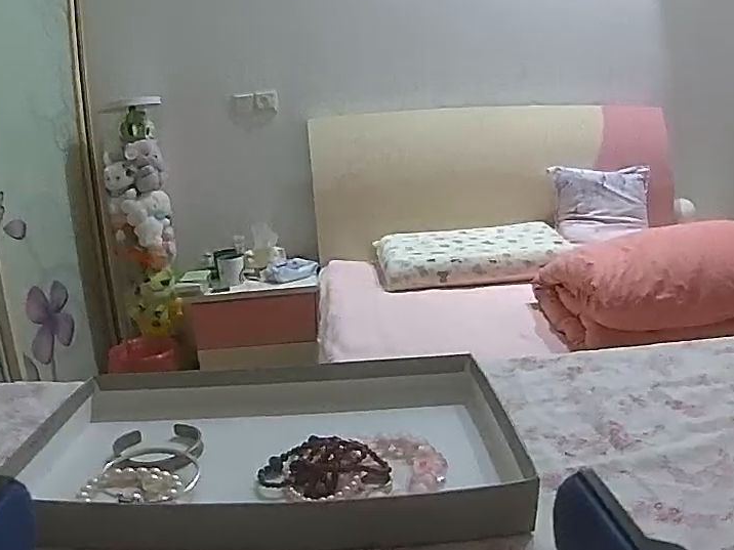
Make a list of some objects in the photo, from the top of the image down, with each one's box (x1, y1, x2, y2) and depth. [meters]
white patterned pillow: [547, 165, 650, 244]; 2.160 m
white patterned pillow: [374, 222, 568, 291]; 1.948 m
nightstand: [184, 278, 319, 371]; 2.207 m
silver bangle: [111, 423, 204, 462]; 0.467 m

